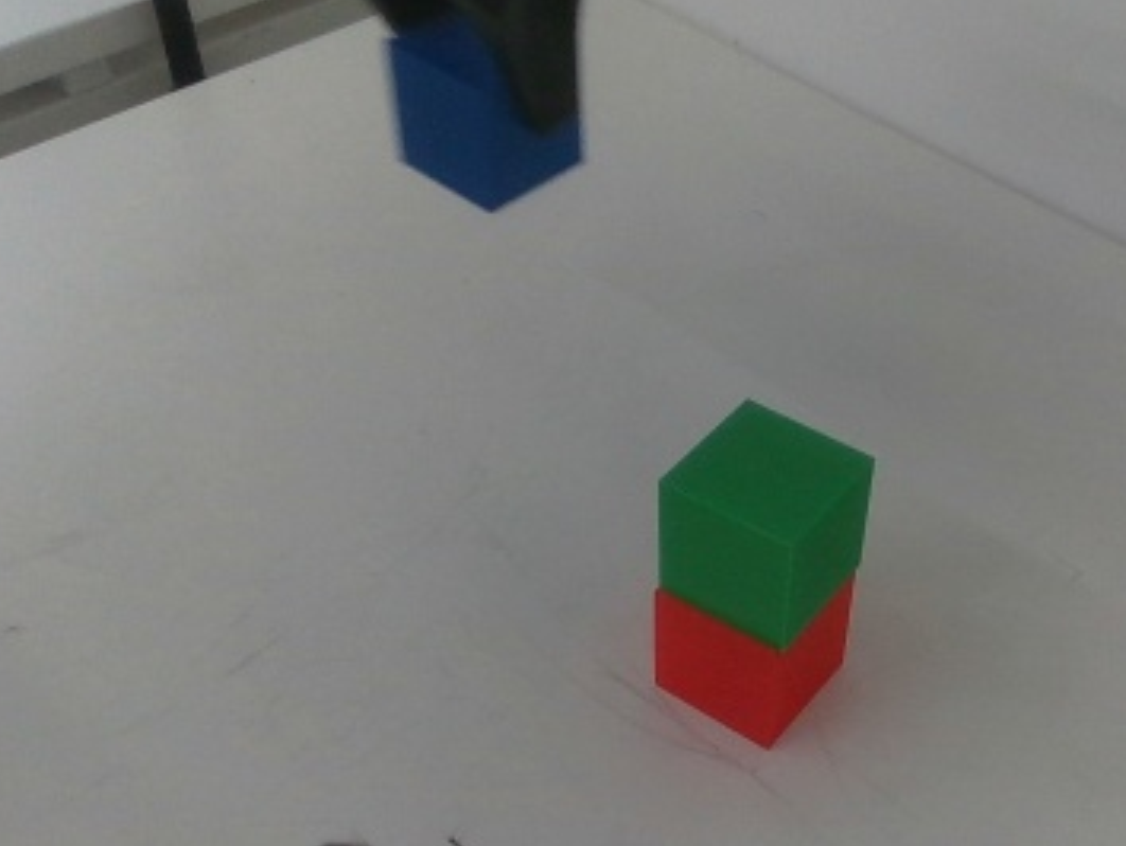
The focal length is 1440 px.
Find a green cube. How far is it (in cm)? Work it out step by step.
Location: (768, 491)
Edge pixels: (712, 616), (806, 428)
Span in the image = √((806 − 712)² + (616 − 428)²) = 210 px
Physical span ≈ 7.0 cm
Depth = focal length × physical span ÷ span in the image = 1440 × 7.0 ÷ 210 = 48.0 cm
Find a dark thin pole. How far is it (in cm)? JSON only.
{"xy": [173, 39], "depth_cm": 81.4}
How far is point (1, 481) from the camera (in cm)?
58.7
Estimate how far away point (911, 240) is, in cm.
74.9
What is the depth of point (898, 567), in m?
0.59
